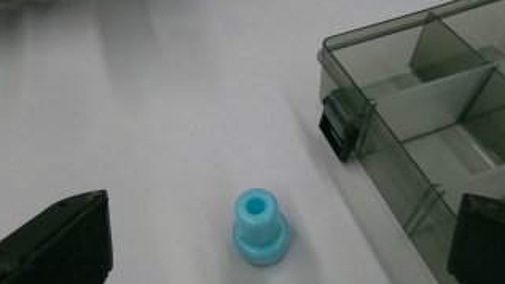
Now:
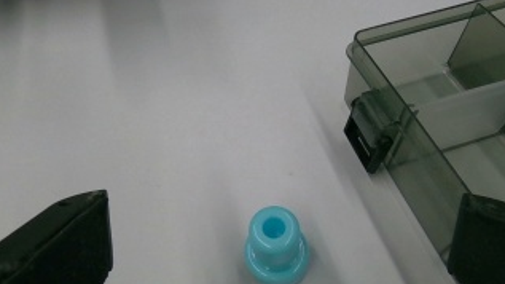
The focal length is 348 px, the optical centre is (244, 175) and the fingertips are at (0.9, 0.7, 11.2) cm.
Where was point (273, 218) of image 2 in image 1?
[254, 198]
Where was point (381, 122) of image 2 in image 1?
[348, 115]
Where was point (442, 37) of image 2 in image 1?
[401, 42]
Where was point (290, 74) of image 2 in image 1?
[271, 78]
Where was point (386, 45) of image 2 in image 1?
[351, 50]
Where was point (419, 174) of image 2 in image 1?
[385, 162]
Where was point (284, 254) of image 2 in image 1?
[266, 229]
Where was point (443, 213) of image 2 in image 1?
[407, 195]
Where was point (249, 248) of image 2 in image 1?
[236, 227]
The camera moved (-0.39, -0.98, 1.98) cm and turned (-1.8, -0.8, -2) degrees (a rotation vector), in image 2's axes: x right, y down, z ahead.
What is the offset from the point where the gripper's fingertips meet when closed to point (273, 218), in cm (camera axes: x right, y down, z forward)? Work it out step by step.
In image 1: (254, 198)
Lens distortion: small
Without the rotation = (254, 198) rotated by (1.8, 0.8, 2) degrees = (258, 187)
Parallax in y = 187 - 218 = -31 px
Pixels from centre = 187 - 175 = 12 px
Depth = (focal length * move down - pixels from centre * move ahead) / parallax = (348 * (-0.98) - 12 * 1.98) / (-31) = (-341.04 - 23.76) / (-31) = -364.8 / (-31) = 11.8 cm
Right of the camera = (x - centre x) * depth / focal length = (273 - 244) * 11.8 / 348 = 1.0 cm
Down from the camera = (y - centre y) * depth / focal length = (218 - 175) * 11.8 / 348 = 1.5 cm
From the fingertips = (right, down, depth) - fingertips = (1.0, 1.5, 11.8) - (0.9, 0.7, 11.2) = (0.1, 0.8, 0.6) cm
Is that point where the fingertips would close? yes
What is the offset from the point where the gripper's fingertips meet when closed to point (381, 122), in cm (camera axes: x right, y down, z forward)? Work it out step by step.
In image 1: (348, 115)
Lens distortion: small
Without the rotation = (348, 115) rotated by (1.8, 0.8, 2) degrees = (356, 107)
Parallax in x = 356 - 381 = -25 px
Pixels from centre = 356 - 244 = 112 px
Depth = (focal length * move right - pixels from centre * move ahead) / parallax = (348 * (-0.39) - 112 * 1.98) / (-25) = (-135.72 - 221.76) / (-25) = -357.48 / (-25) = 14.3 cm
Right of the camera = (x - centre x) * depth / focal length = (381 - 244) * 14.3 / 348 = 5.6 cm
Down from the camera = (y - centre y) * depth / focal length = (122 - 175) * 14.3 / 348 = -2.2 cm
From the fingertips = (right, down, depth) - fingertips = (5.6, -2.2, 14.3) - (0.9, 0.7, 11.2) = (4.7, -2.9, 3.1) cm
Is that point where the fingertips would close? no
